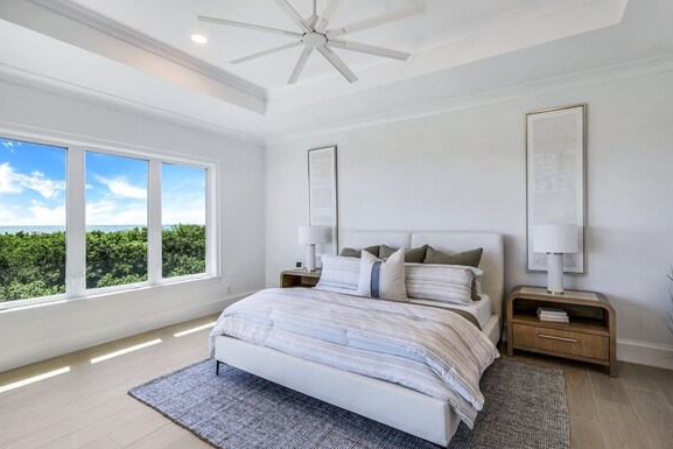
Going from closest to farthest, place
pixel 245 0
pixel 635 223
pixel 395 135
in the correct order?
pixel 245 0 < pixel 635 223 < pixel 395 135

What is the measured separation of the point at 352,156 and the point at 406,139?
0.78 meters

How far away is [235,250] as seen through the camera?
494 cm

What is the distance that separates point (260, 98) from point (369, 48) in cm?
215

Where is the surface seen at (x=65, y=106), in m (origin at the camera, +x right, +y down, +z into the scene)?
(-2.73, -1.18, 3.24)

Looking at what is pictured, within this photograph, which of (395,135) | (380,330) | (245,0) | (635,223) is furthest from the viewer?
(395,135)

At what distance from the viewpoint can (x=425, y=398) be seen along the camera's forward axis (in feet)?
5.52

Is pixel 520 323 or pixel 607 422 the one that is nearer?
pixel 607 422

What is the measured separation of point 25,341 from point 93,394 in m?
1.16

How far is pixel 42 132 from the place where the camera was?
10.1ft

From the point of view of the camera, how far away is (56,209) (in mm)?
3282

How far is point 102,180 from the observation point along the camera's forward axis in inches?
144

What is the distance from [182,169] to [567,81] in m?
4.57

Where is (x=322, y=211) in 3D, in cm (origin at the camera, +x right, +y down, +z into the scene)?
(-21, -18, 475)

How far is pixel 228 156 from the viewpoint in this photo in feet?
15.9

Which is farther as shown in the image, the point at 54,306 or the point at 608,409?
the point at 54,306

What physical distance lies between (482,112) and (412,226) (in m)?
1.47

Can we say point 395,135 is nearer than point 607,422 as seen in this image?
No

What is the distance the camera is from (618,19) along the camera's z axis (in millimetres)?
2305

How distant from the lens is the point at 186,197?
178 inches

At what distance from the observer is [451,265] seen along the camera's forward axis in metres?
3.17

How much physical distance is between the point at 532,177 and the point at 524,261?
86 centimetres

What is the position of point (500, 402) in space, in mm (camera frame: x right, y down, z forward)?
(1154, 1255, 2269)
